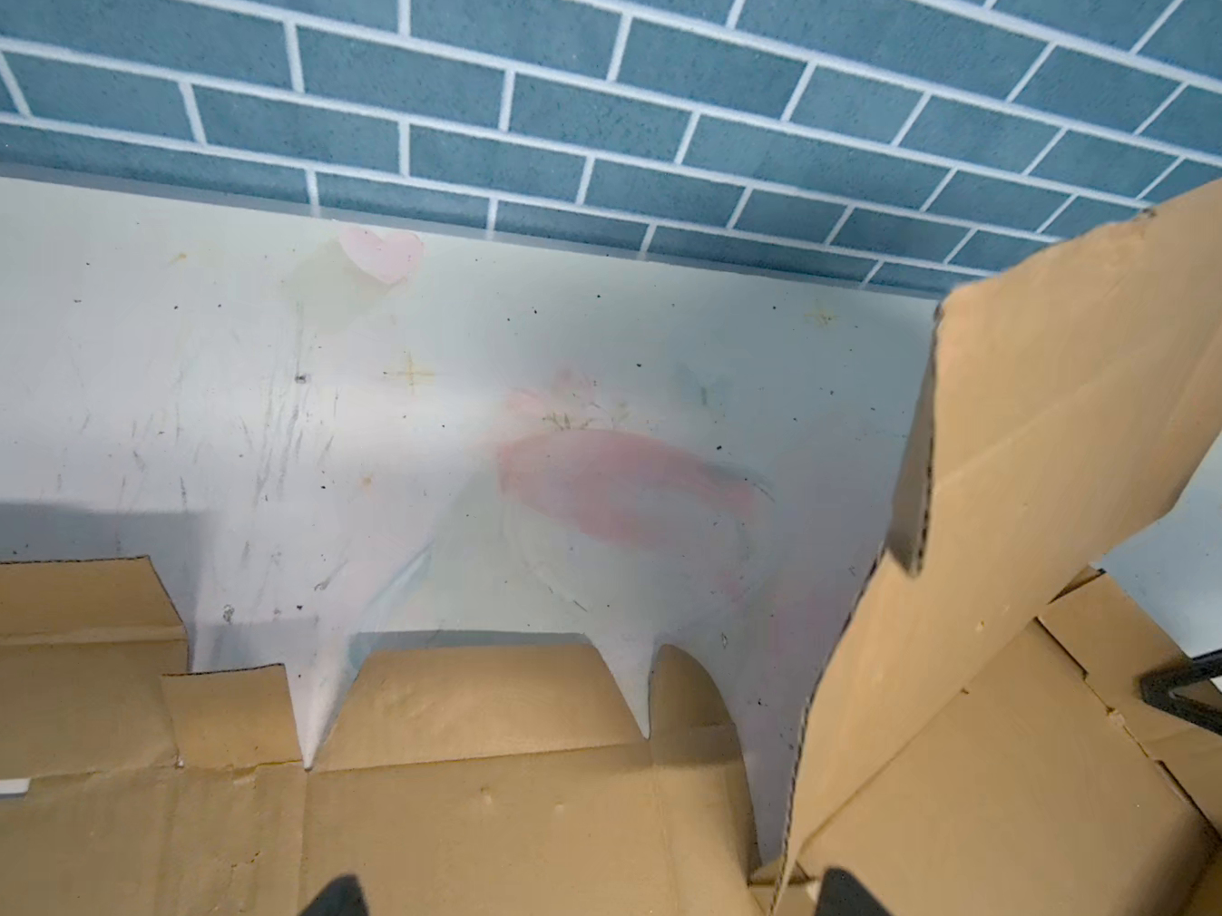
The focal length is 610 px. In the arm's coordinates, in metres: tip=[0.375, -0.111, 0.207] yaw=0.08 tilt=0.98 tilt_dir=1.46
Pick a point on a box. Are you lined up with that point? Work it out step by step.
Box: at (1090, 852)
Spot straight below the gripper: (454, 898)
Offset right in the picture ≈ 0.356 m
Offset up in the picture ≈ 0.017 m
Picture right, in the arm's axes = (cos(yaw), sin(yaw)) = (cos(0.08), sin(0.08)) = (0.997, 0.080)
Picture up, in the arm's axes = (-sin(yaw), cos(yaw)) = (-0.080, 0.997)
Move = offset right · picture right + offset up · picture up = 0.356 · (0.997, 0.080) + 0.017 · (-0.080, 0.997) = (0.354, 0.045) m
New position = tip + move = (0.375, -0.111) + (0.354, 0.045) = (0.729, -0.066) m
Length of the move = √(0.354² + 0.045²) = 0.357 m
Lined up (within 0.02 m)? 0.357 ≥ 0.02, so no
